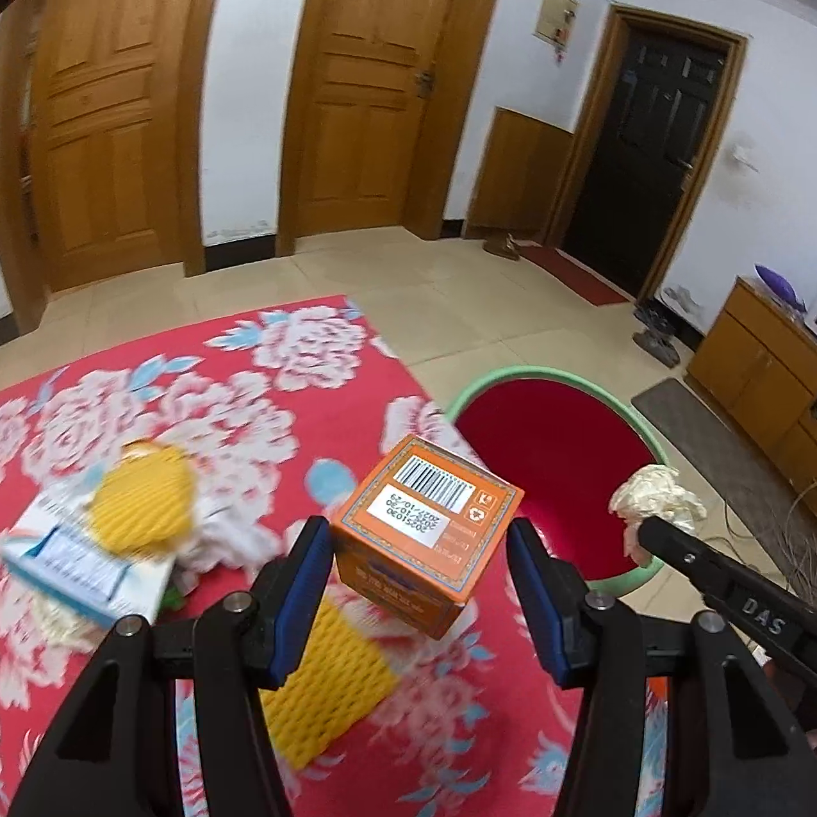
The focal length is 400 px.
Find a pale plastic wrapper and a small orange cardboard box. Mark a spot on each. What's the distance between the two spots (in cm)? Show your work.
Pale plastic wrapper: at (651, 493), depth ≈ 19.5 cm
Small orange cardboard box: at (420, 530), depth ≈ 10.7 cm
Offset across the image ≈ 13.1 cm
Depth offset = 19.5 − 10.7 = 8.8 cm
Distance = √(offset across the image² + depth offset²) = √(13.1² + 8.8²) = 15.8 cm
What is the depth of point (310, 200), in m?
1.771
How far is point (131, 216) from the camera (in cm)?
125.3
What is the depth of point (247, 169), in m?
1.290
